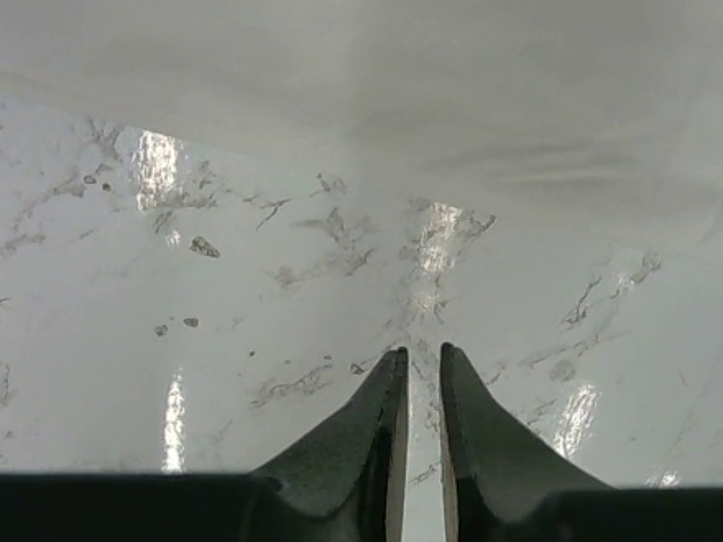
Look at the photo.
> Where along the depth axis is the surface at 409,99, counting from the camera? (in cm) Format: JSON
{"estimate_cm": 22.0}
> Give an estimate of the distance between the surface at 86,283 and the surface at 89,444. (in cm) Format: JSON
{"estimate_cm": 8.2}
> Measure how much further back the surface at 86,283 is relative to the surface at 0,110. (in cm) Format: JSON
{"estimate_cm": 3.3}
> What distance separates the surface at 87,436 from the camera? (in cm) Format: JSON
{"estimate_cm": 28.3}
